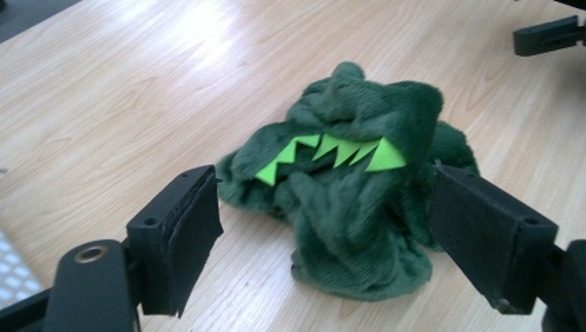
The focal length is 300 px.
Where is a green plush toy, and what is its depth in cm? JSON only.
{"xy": [331, 169], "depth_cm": 16.6}
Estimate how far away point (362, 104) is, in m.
0.135
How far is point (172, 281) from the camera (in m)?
0.068
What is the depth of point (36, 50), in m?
0.338
